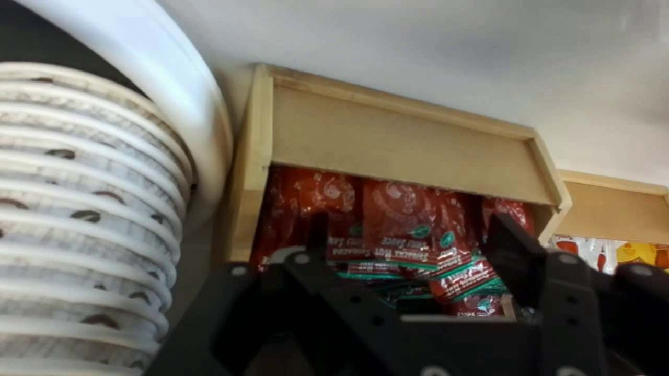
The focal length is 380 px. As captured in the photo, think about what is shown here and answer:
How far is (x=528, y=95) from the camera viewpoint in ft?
0.65

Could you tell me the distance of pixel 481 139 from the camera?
0.20 metres

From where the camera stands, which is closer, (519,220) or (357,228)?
(357,228)

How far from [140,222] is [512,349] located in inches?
4.51

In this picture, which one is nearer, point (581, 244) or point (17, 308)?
point (17, 308)

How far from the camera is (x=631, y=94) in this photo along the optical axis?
203 millimetres

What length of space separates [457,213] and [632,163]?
165mm

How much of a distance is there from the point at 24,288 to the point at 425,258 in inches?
5.31

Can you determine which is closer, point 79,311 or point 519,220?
point 79,311

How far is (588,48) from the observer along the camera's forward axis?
175 mm

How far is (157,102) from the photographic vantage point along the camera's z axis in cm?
13.6

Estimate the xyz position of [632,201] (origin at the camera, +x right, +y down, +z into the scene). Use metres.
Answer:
(0.213, 0.009, 0.278)

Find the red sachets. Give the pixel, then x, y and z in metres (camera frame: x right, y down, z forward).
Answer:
[400, 219], at (0.026, 0.012, 0.162)

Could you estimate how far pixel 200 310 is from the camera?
9.5 cm

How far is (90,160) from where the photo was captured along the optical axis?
122mm

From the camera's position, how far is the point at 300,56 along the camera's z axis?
6.50 inches

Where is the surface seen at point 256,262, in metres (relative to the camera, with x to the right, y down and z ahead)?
(-0.035, 0.032, 0.166)

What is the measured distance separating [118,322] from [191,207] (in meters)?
0.09
